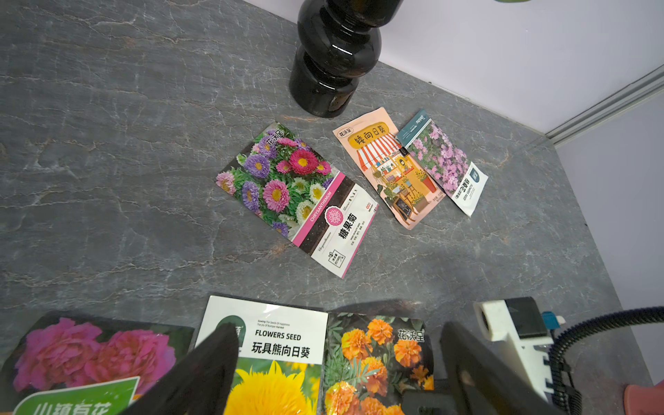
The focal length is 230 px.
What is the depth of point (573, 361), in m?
0.355
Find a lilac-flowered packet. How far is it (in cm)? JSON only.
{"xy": [446, 163], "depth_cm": 40.1}
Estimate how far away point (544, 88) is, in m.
0.527
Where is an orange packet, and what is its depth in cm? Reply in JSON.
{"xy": [406, 189], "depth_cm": 34.6}
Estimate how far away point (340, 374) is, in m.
0.219
